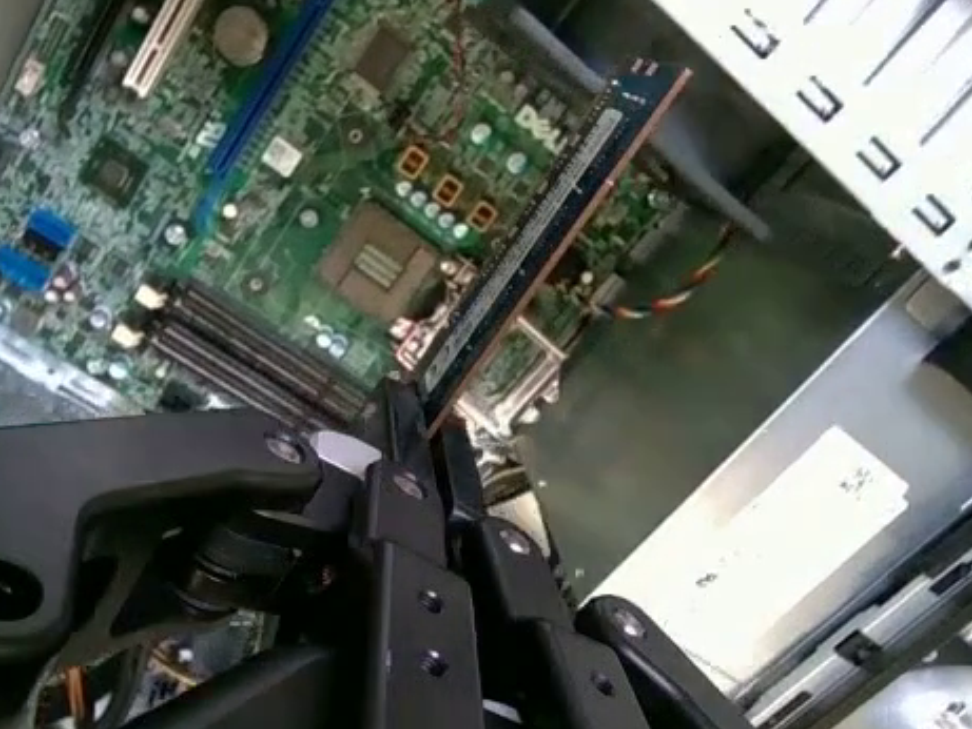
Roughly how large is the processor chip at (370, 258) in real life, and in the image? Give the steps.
True size ≈ 4.3 cm
Endpoints: (340, 236), (420, 294)
Size in pixels = sqrt((420 - 340)^2 + (294 - 236)^2) = 99 px
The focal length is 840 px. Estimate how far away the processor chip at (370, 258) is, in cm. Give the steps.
Depth = focal length * true size / size in pixels = 840 * 4.3 / 99 = 36.5 cm
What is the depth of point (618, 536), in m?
0.28
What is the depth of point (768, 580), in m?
0.28
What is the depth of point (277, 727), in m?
0.07
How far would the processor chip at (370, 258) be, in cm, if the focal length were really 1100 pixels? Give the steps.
Depth = focal length * true size / size in pixels = 1100 * 4.3 / 99 = 47.8 cm
